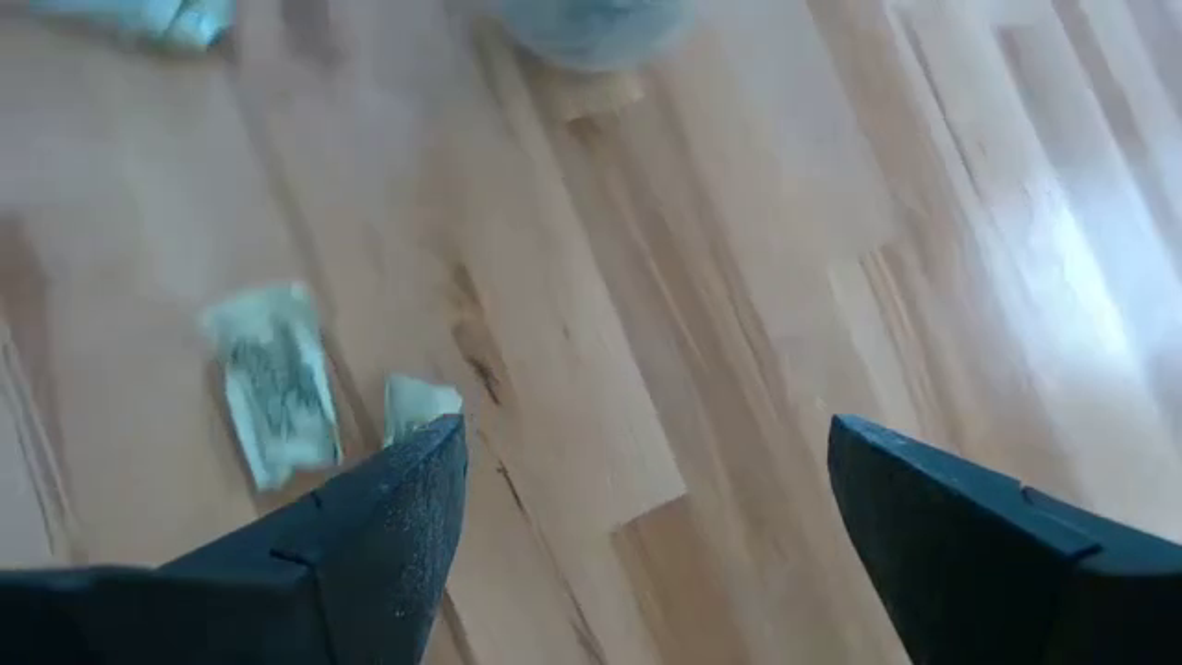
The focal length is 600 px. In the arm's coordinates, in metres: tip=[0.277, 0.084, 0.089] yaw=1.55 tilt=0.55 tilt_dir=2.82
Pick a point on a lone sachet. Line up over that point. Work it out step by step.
Lone sachet: pixel (272, 385)
Where the gripper would land: (578, 435)
Offset right in the picture ~ -0.098 m
Offset up in the picture ~ 0.015 m
Picture right, in the arm's axes = (cos(yaw), sin(yaw)) = (cos(1.55), sin(1.55)) = (0.021, 1.000)
Picture up, in the arm's axes = (-sin(yaw), cos(yaw)) = (-1.000, 0.021)
Move = offset right * picture right + offset up * picture up = -0.098 * (0.021, 1.000) + 0.015 * (-1.000, 0.021) = (-0.017, -0.098) m
Goal = tip + move = (0.277, 0.084) + (-0.017, -0.098) = (0.260, -0.014) m
Length of the move = sqrt((-0.017)**2 + (-0.098)**2) = 0.099 m
Lined up to begin with (within 0.02 m)? 0.099 >= 0.02, so no
